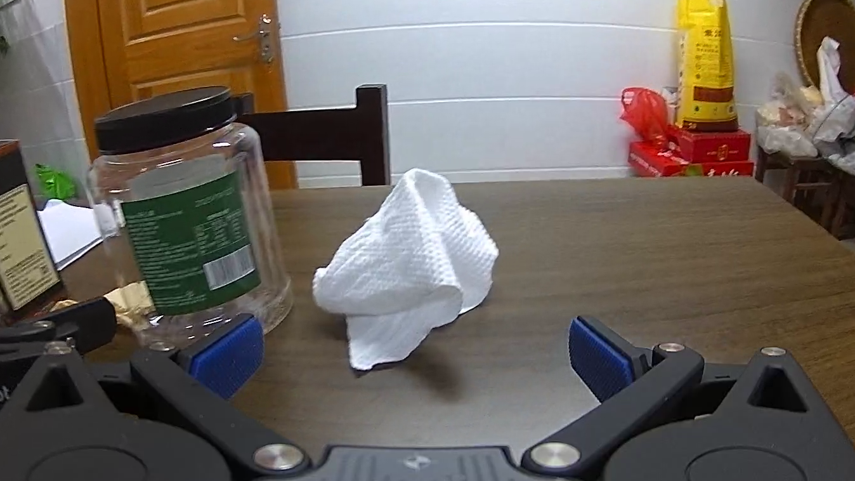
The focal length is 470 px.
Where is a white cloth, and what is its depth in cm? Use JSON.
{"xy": [416, 264], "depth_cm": 26.9}
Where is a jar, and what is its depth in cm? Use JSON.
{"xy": [177, 184], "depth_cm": 23.8}
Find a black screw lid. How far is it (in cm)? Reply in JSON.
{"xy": [170, 118], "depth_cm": 22.4}
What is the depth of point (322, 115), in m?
1.03
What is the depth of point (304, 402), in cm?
24.5
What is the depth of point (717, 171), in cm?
155.5
